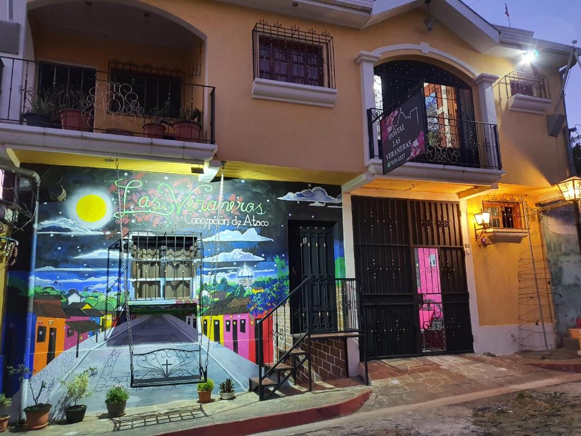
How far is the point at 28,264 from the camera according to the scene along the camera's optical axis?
753 centimetres

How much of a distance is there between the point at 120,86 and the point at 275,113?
10.5ft

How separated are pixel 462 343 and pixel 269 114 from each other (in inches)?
266

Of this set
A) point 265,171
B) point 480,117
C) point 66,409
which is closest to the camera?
point 66,409

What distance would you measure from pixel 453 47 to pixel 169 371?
956 cm

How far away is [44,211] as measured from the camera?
7.78 m

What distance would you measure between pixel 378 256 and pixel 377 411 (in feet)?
12.3

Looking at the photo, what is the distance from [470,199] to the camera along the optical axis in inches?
447

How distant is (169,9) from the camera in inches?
338

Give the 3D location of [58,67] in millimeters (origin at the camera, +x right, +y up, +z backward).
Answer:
(-4586, 2980, -9133)

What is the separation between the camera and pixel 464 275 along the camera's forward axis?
36.0 ft

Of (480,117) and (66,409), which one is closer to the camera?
(66,409)

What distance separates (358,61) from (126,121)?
5.00 m

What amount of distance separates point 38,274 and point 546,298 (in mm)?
11207

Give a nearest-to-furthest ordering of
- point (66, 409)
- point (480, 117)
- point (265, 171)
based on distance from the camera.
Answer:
point (66, 409), point (265, 171), point (480, 117)

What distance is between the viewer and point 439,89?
36.9 feet

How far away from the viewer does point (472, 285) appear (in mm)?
10891

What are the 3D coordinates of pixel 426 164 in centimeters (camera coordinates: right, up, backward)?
(285, 112, -964)

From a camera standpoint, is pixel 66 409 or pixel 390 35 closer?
pixel 66 409

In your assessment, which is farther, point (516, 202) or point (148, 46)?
point (516, 202)

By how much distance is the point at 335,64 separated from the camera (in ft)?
31.9

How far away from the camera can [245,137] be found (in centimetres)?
864

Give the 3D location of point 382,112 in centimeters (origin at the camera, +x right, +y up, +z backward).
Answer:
(187, 213, -934)
